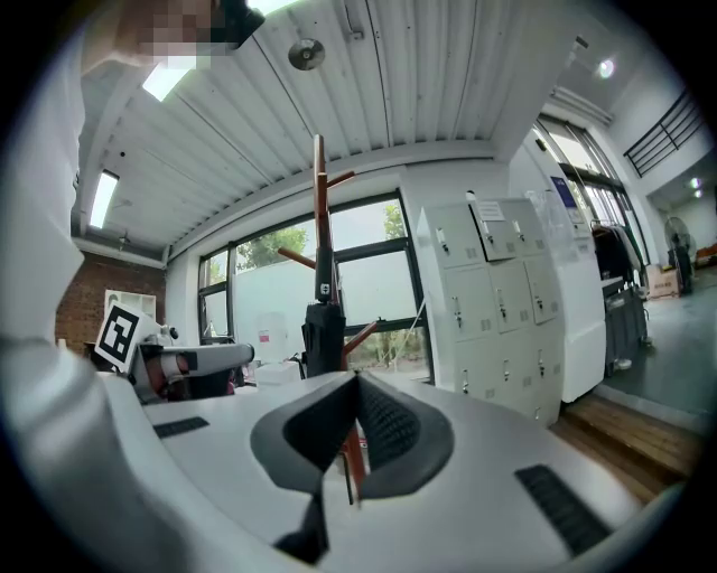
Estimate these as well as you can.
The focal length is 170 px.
- viewer distance to the surface at <467, 197> (m): 1.03
- nearer of the surface at <366, 251> and the surface at <235, 249>: surface at <366, 251>
- more remote of the surface at <504, 301> and the surface at <223, 161>: surface at <223, 161>
